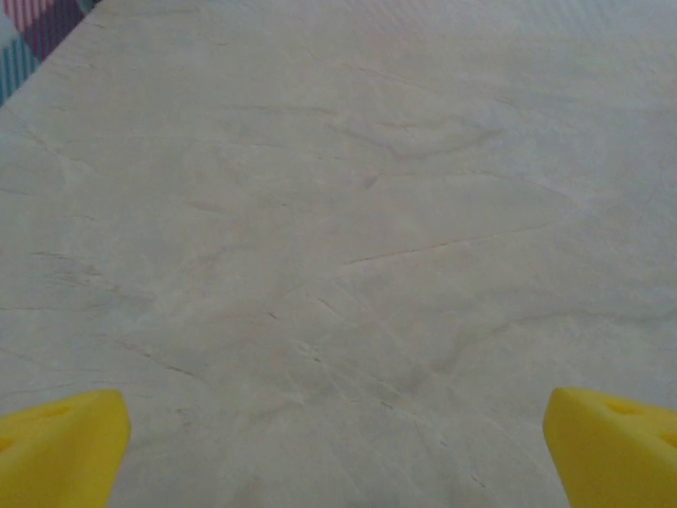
pixel (494, 298) vs pixel (527, 423) nearer camera = Pixel (527, 423)
camera depth of pixel (410, 397) = 156 mm
dist pixel (410, 397) to pixel (571, 437) = 75 mm
lens-to-pixel (571, 437) distance = 85 mm
